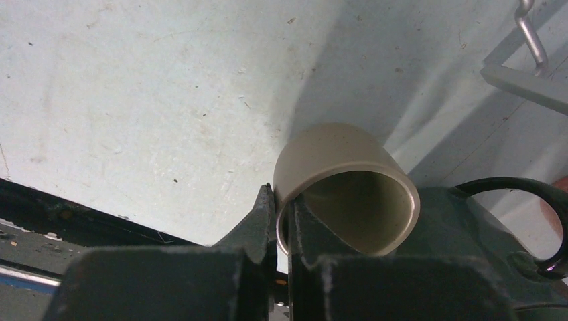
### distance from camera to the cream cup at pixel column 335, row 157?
Approximately 12 cm.

